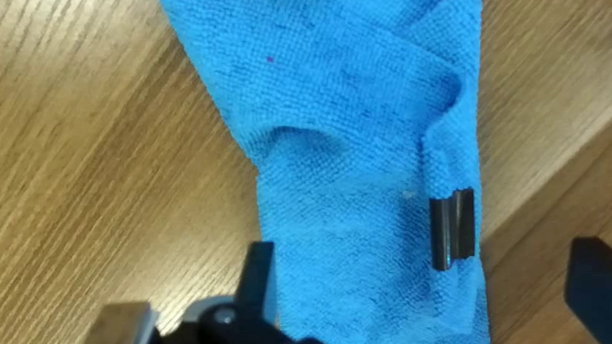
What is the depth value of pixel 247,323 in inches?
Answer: 4.3 inches.
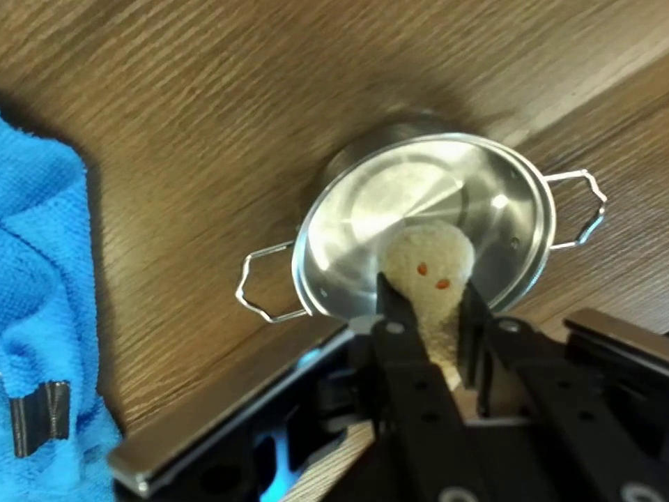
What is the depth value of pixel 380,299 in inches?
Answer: 6.1 inches.
